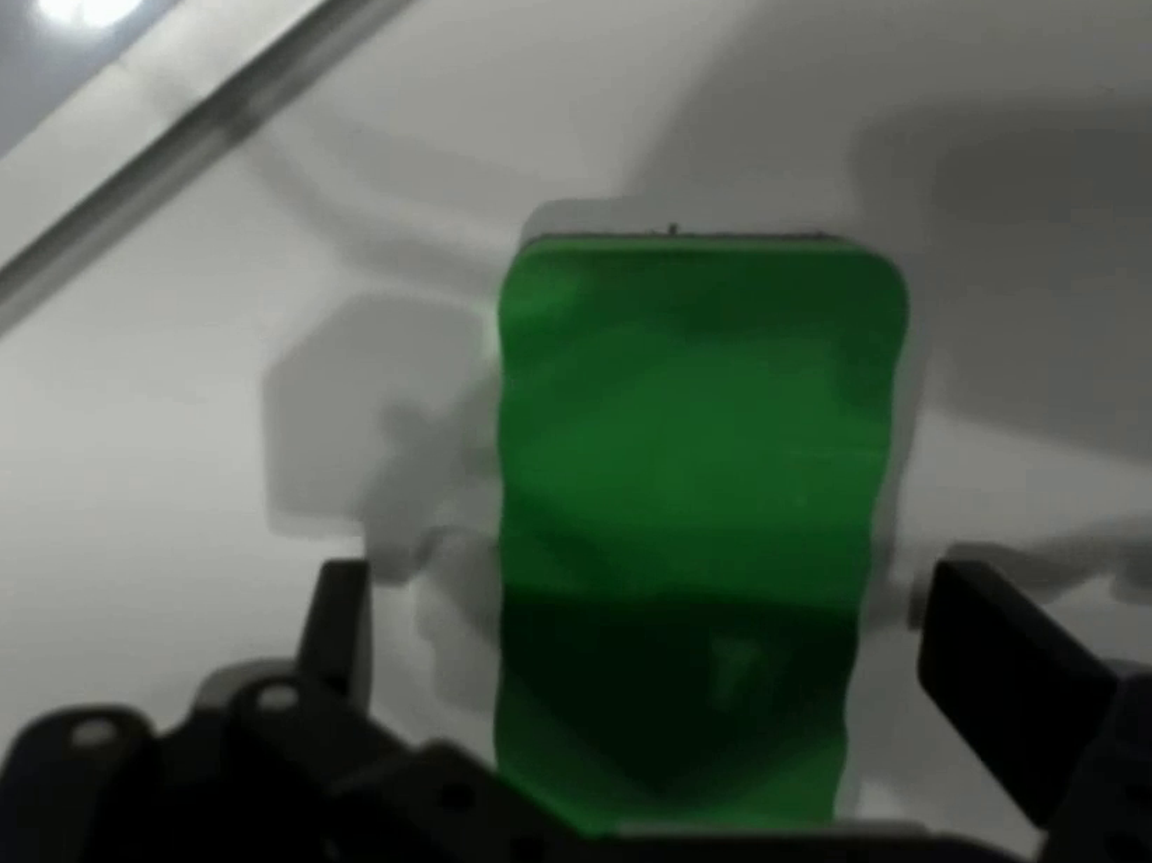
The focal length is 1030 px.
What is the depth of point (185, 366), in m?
0.173
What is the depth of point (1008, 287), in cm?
15.3
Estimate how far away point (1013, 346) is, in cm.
15.5
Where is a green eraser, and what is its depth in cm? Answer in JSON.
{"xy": [701, 349], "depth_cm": 14.1}
